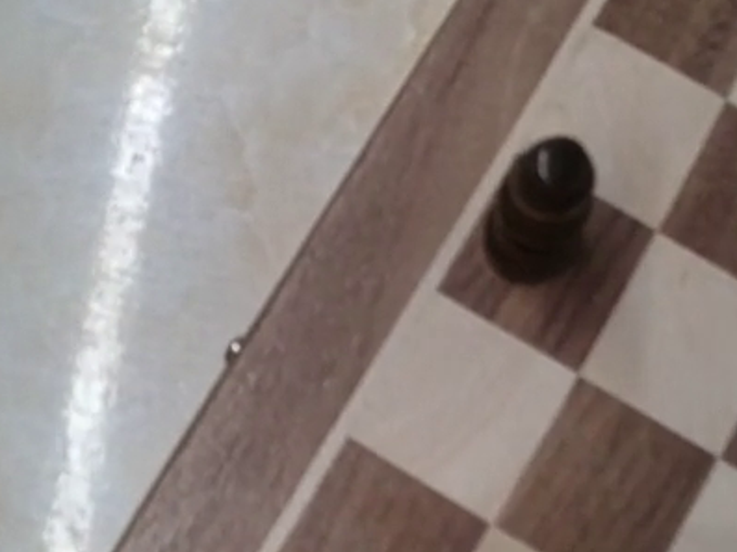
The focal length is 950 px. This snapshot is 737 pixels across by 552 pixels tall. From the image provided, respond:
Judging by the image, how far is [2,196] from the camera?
20.5cm

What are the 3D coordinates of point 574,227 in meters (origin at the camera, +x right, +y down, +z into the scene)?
(0.032, -0.007, 0.144)

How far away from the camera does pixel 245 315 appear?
0.647 feet

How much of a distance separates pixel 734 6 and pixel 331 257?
0.313 ft

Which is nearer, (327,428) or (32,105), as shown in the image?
(327,428)

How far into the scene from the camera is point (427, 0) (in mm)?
210

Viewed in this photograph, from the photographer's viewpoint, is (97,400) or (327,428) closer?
(327,428)

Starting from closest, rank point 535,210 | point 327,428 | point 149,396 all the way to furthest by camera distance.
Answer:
point 535,210, point 327,428, point 149,396

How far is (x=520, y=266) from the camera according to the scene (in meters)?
0.163

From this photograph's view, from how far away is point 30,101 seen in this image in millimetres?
209

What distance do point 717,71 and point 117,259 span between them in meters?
0.130

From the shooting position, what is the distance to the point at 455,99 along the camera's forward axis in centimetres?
17.9

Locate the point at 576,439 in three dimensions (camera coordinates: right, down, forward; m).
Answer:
(0.037, 0.029, 0.165)

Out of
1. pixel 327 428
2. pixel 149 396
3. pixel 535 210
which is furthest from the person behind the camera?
pixel 149 396

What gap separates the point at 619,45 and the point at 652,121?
1.7 centimetres

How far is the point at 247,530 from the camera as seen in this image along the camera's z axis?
165mm

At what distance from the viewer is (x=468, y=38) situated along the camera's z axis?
0.182m

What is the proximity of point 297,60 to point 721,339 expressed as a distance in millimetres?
108

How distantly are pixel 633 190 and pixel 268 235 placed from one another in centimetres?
7.6

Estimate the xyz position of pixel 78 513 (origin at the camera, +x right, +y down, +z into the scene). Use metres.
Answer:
(-0.061, 0.050, 0.190)

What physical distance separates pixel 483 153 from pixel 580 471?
61 millimetres

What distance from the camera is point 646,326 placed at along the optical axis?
16.9cm

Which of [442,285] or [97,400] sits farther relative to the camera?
[97,400]
